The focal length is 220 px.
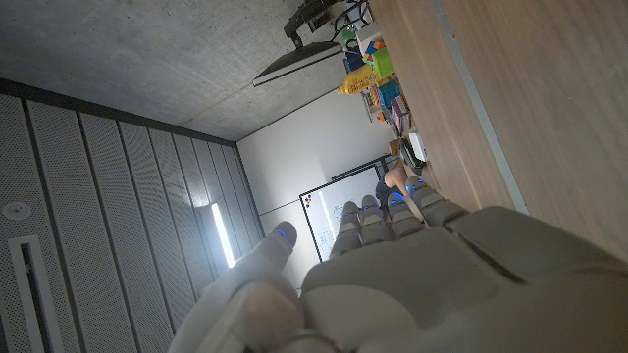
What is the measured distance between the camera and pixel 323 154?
7.421 ft

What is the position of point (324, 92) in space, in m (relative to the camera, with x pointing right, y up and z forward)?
(0.096, 0.904, 2.255)

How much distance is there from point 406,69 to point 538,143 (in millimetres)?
297

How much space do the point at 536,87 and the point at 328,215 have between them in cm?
190.5

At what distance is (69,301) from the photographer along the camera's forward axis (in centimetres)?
94.8

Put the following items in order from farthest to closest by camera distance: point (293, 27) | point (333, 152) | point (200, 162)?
point (333, 152)
point (200, 162)
point (293, 27)

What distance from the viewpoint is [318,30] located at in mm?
1527

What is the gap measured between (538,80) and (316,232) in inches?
77.90

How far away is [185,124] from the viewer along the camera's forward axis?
1.85 metres

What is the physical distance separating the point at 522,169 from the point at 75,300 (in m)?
1.54

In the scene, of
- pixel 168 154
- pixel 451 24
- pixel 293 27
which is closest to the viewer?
pixel 451 24

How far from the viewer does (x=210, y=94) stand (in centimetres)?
163.2

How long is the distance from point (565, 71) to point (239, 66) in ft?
5.44

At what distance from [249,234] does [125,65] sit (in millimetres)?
1538

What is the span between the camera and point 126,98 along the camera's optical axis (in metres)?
1.36

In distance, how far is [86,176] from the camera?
1.16 meters

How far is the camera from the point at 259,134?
249.1cm

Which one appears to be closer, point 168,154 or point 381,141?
point 168,154

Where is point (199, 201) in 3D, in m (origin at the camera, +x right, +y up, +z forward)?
(-0.954, -0.107, 1.798)

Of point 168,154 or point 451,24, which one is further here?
point 168,154

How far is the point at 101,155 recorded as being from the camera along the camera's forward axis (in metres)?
1.25

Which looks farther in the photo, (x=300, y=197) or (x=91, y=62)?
(x=300, y=197)

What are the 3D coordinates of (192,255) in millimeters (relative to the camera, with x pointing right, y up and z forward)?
(-887, -454, 1578)
